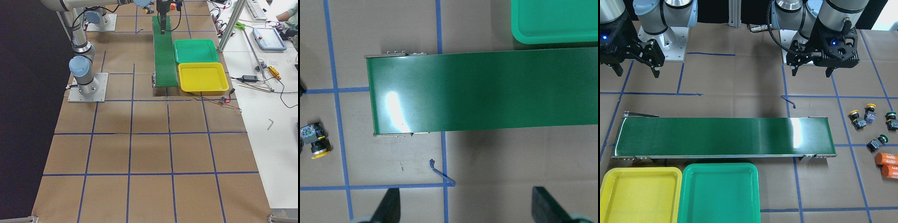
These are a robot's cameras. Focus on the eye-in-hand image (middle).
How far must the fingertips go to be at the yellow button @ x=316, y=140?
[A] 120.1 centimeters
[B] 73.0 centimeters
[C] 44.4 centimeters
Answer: C
